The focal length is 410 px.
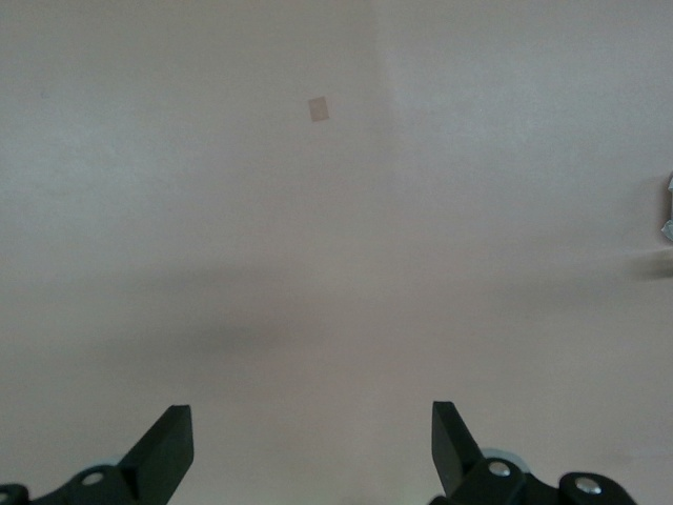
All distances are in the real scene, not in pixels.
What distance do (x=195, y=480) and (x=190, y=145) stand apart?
52.3 cm

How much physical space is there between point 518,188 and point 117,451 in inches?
28.88

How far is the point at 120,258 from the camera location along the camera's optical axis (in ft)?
1.945

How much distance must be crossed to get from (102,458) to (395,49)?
0.759 meters

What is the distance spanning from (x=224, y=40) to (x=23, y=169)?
0.339m

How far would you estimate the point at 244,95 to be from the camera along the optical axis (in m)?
0.552

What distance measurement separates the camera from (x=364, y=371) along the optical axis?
61.5 cm

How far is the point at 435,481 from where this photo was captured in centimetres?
64.4

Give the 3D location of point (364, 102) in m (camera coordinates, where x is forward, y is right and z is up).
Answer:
(0.550, 0.033, 0.209)

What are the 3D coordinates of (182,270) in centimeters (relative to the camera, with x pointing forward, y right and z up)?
(59.5, -23.0, -2.0)

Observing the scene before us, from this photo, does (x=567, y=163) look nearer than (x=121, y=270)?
Yes

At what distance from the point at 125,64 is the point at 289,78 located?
22.3cm

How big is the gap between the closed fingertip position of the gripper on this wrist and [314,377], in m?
0.471

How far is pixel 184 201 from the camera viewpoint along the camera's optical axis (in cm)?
57.8

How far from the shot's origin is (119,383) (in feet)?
2.054

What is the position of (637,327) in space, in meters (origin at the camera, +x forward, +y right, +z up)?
(0.597, 0.440, -0.104)

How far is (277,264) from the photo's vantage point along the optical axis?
0.591 m

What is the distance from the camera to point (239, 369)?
619mm

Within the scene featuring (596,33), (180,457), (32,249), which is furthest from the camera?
(32,249)

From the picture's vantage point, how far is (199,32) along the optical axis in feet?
1.766

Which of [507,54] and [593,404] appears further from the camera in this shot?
[593,404]

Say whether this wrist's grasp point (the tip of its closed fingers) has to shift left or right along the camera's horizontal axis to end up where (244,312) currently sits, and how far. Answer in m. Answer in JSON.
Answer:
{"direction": "left", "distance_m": 0.131}

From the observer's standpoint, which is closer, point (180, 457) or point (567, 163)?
point (180, 457)

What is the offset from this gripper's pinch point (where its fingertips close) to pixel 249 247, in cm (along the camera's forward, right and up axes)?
(42.3, -11.9, 7.6)

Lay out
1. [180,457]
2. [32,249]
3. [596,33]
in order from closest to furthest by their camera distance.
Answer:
1. [180,457]
2. [596,33]
3. [32,249]

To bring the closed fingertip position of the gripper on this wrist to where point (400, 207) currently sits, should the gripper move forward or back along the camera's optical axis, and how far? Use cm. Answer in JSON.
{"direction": "forward", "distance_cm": 40.9}

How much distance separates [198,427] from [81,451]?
0.196 meters
